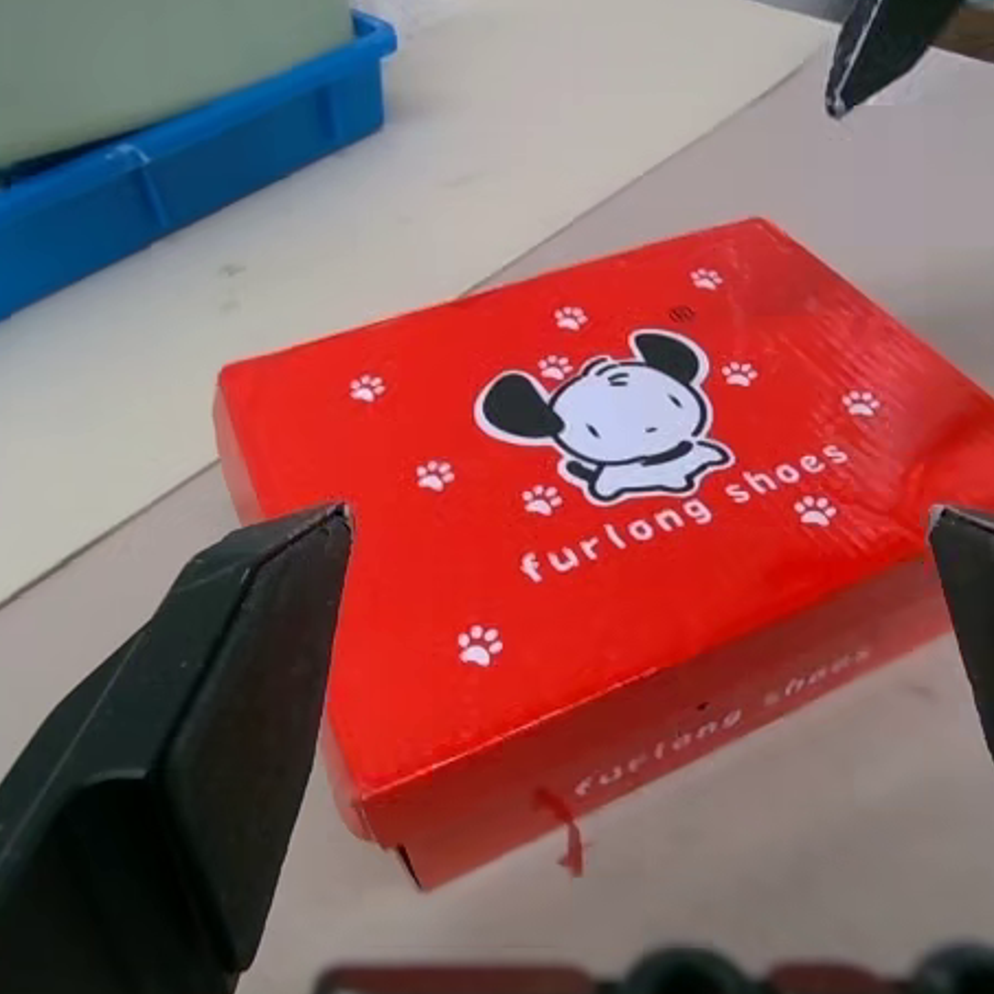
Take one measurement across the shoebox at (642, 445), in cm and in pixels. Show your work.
Physical span ≈ 16.3 cm
Endpoints: (581, 267), (743, 733)
Span in pixels = √((743 - 581)² + (733 - 267)²) = 493 px
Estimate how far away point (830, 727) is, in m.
0.272
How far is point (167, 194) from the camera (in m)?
0.433
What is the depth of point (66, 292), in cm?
41.9
